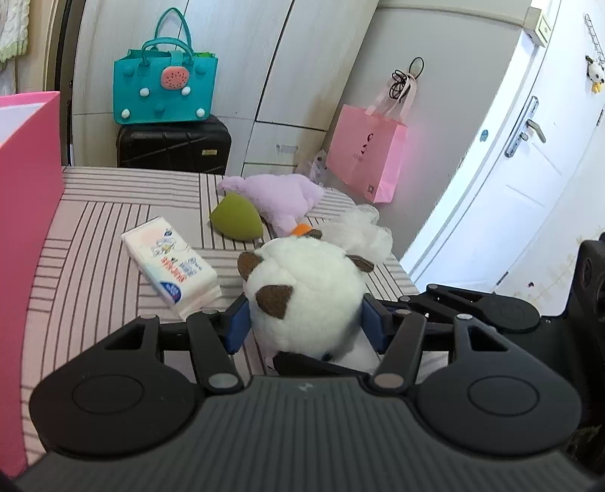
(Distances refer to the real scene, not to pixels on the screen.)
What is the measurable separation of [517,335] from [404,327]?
92mm

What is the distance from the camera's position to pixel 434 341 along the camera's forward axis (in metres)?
0.09

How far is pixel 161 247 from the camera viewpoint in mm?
198

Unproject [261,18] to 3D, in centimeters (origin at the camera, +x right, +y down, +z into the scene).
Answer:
(-14.6, -72.5, 74.5)

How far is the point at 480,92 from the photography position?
573 mm

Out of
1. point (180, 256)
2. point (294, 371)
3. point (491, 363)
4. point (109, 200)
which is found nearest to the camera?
point (491, 363)

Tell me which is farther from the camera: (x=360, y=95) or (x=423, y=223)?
(x=360, y=95)

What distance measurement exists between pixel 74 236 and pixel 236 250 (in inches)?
6.17

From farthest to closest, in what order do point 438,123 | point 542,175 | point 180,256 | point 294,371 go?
point 542,175 > point 438,123 > point 180,256 > point 294,371

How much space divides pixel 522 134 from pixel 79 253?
993mm

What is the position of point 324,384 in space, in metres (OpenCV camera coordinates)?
(0.004, 0.034, 0.057)

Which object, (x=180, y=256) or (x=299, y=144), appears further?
(x=299, y=144)

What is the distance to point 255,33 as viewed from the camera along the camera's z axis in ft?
2.55

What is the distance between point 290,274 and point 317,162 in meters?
1.08

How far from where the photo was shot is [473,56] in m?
0.57

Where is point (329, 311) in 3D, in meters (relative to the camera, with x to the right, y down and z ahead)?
(0.012, 0.039, 0.136)

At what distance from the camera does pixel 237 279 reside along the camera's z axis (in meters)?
0.23

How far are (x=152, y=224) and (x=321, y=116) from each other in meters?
1.06

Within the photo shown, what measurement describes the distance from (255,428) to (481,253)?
3.994 feet

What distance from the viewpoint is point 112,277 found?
180 mm

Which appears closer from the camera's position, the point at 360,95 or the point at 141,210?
the point at 141,210

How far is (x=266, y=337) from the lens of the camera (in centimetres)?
13.7

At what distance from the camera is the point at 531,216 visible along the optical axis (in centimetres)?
97.8
